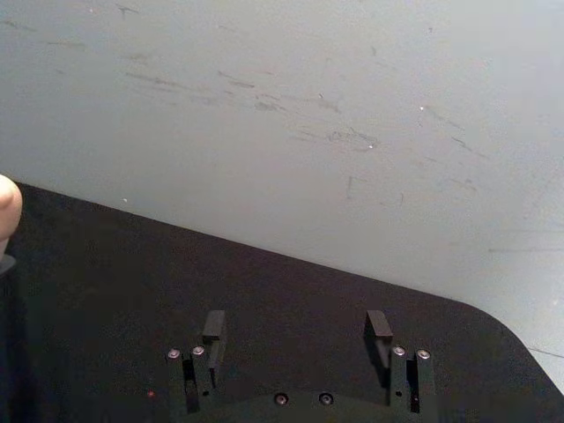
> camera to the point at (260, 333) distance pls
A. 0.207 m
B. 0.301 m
B. 0.301 m
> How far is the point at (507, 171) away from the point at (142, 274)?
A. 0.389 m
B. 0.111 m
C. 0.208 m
A. 0.389 m
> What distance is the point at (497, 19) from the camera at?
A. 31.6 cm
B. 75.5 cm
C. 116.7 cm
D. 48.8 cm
A. 31.6 cm
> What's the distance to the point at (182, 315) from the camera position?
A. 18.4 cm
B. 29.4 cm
B. 29.4 cm
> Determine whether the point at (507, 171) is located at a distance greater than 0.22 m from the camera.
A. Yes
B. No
A. Yes
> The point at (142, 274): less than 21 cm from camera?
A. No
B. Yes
A. No
